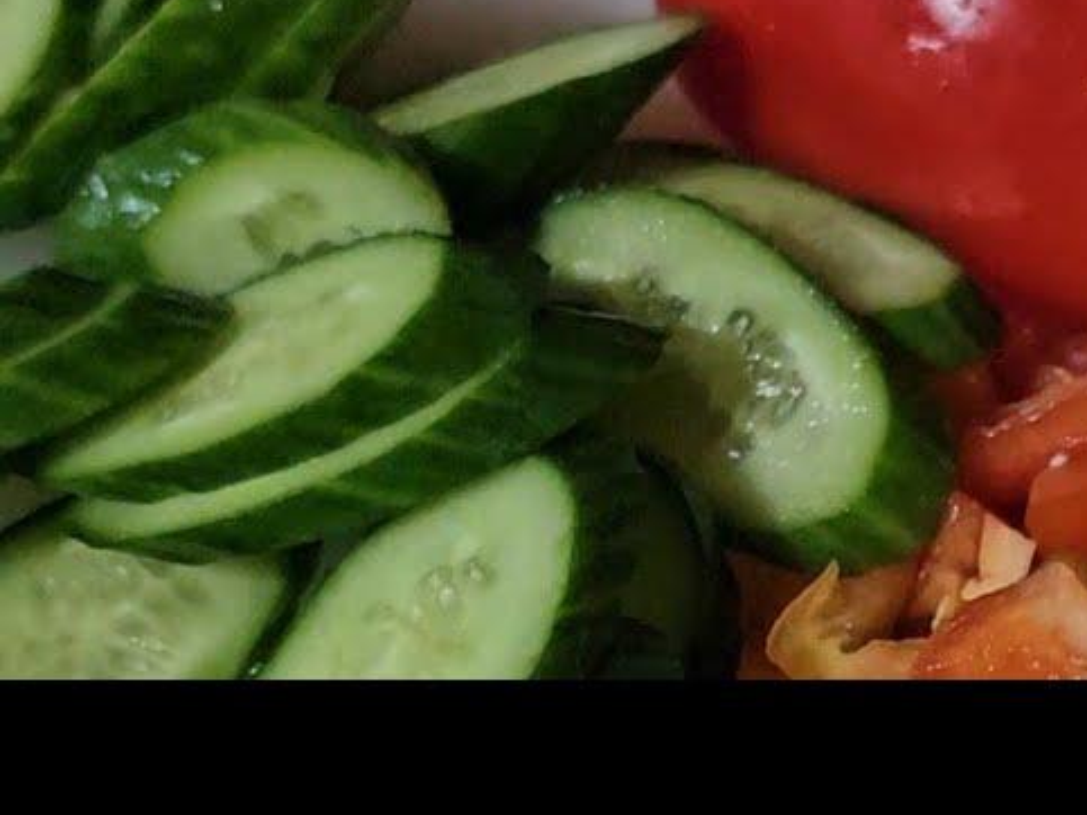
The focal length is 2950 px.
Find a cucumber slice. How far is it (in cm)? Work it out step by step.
Location: (397, 453)
Edges: (95, 543), (658, 350)
Size in pixels = sqrt((658 - 95)^2 + (543 - 350)^2) = 595 px
Physical size ≈ 5.1 cm
Depth = focal length * physical size / size in pixels = 2950 * 5.1 / 595 = 25.3 cm
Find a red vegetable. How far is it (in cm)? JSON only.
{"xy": [1070, 66], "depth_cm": 28.5}
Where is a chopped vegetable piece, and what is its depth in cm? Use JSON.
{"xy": [1031, 636], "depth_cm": 25.8}
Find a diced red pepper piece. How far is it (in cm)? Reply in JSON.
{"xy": [1063, 431], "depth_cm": 27.6}
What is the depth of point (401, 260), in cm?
25.6
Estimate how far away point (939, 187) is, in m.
0.295
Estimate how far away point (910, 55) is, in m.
0.291
